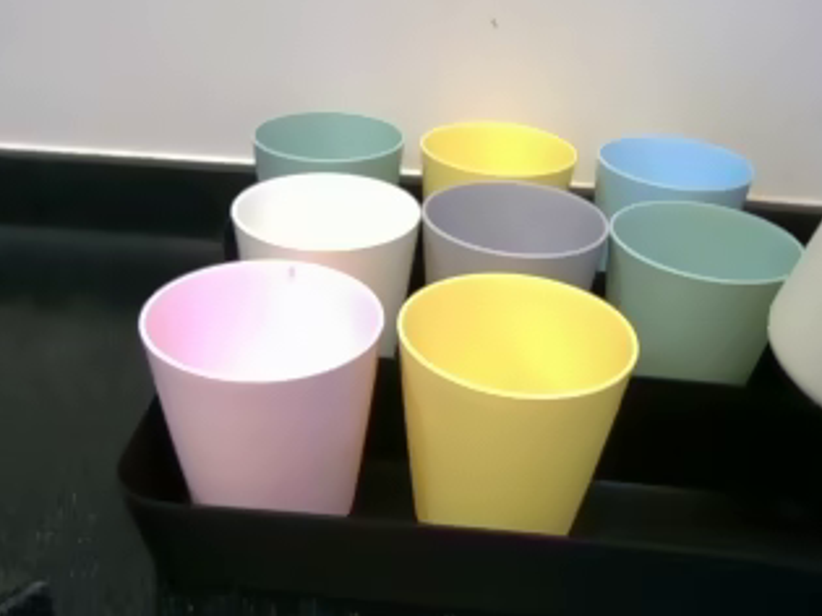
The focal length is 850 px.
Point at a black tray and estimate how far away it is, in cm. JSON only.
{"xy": [742, 575], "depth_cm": 26.1}
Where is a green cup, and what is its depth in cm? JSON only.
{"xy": [698, 251], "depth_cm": 36.9}
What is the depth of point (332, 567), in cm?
27.4
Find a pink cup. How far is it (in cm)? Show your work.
Location: (257, 327)
Endpoints: (247, 507), (265, 263)
Size in the image = √((265 - 247)² + (507 - 263)²) = 245 px
Actual size ≈ 8.3 cm
Distance = focal length × actual size / size in the image = 850 × 8.3 / 245 = 28.8 cm
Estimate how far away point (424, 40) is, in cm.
45.7
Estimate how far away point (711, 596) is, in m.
0.27
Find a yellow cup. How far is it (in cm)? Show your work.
Location: (517, 343)
Endpoints: (499, 529), (524, 274)
Size in the image = √((524 - 499)² + (529 - 274)²) = 256 px
Actual size ≈ 8.8 cm
Distance = focal length × actual size / size in the image = 850 × 8.8 / 256 = 29.2 cm
